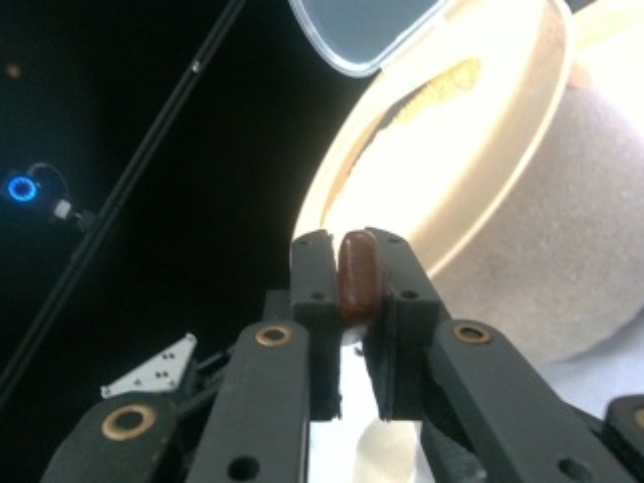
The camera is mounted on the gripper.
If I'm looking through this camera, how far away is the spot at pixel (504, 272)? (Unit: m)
0.195 meters.
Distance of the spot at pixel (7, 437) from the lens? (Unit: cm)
99.0 centimeters.
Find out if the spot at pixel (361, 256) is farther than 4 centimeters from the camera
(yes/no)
Yes.
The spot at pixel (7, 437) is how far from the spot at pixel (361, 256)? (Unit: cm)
125.4 centimeters.
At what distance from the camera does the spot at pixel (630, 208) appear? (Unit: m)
0.199 meters.
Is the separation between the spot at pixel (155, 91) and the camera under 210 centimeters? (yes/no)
Yes.
